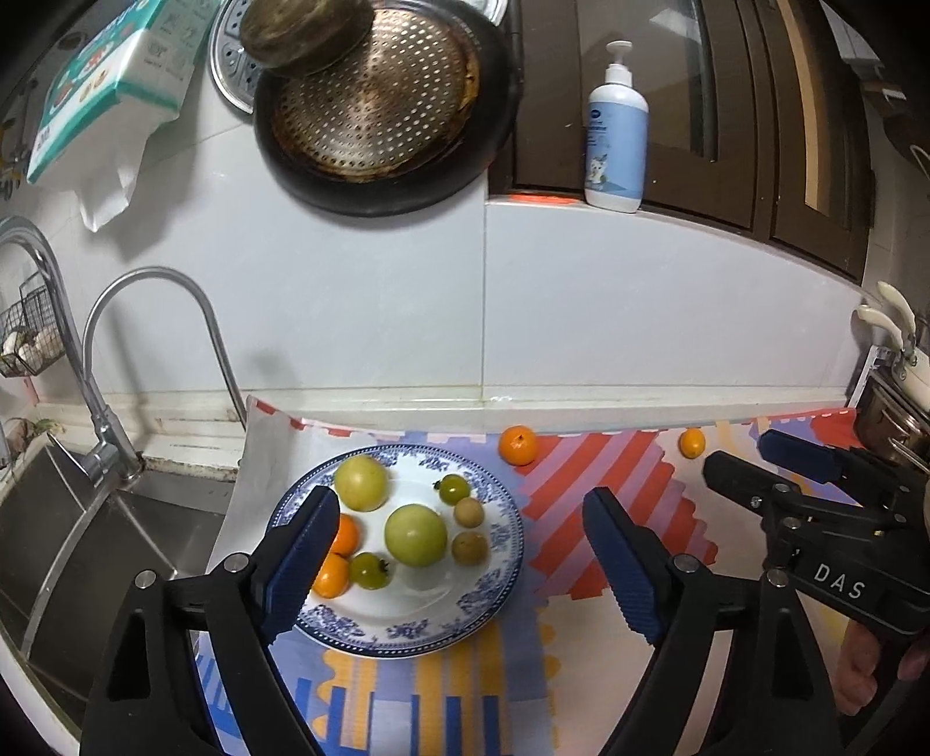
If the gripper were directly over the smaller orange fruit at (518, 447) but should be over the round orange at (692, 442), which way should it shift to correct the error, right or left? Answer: right
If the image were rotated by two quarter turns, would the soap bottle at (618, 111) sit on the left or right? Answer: left
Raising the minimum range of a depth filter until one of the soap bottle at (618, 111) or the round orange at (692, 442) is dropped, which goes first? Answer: the soap bottle
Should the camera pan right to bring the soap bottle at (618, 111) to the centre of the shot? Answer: yes
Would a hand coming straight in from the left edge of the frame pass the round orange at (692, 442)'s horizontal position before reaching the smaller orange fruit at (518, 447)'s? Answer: no
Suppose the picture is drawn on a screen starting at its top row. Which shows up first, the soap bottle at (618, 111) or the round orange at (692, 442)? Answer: the soap bottle
